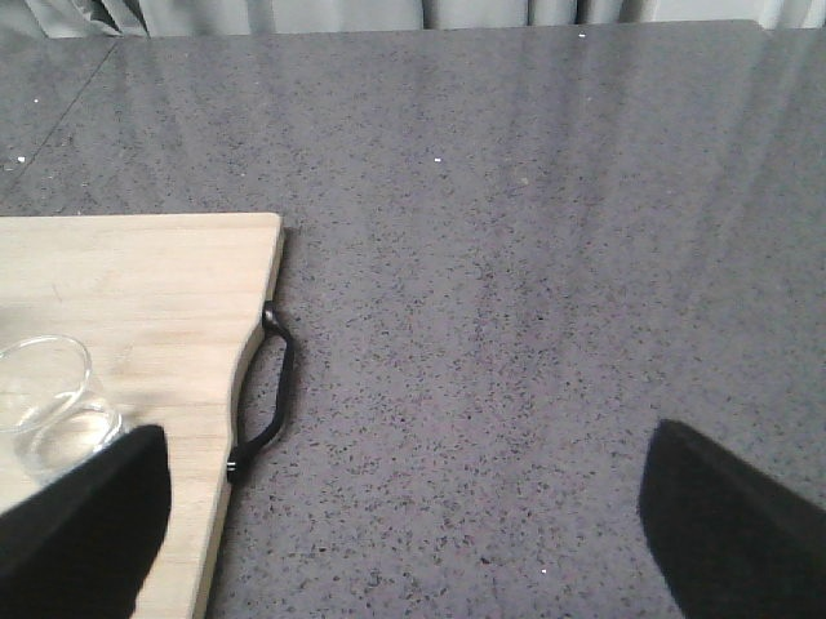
Camera-to-black handle near <241, 454> range (centimeters)?
=> around 30.6cm
Camera-to-bamboo cutting board near <161, 293> range (centimeters)?
=> around 37.8cm
In which lateral direction, left or right, does the black handle near <241, 454> sit relative to the gripper?
=> left
Is the bamboo cutting board near <161, 293> on the left or right of the gripper as seen in the photo?
=> left
